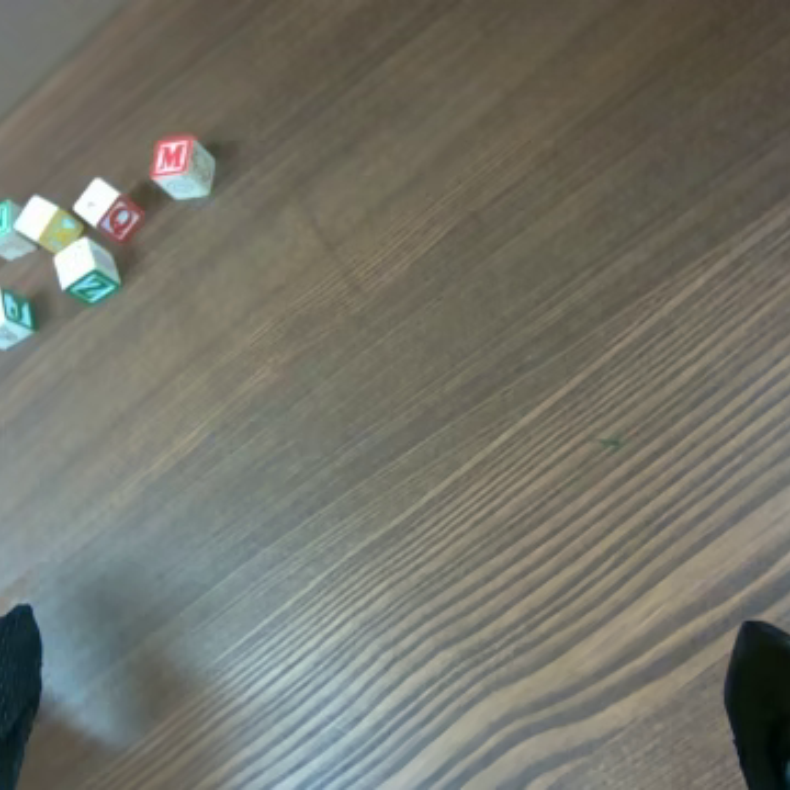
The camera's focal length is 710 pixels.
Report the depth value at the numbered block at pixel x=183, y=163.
Close to 19.0 in.
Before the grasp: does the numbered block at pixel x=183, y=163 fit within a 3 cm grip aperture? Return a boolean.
false
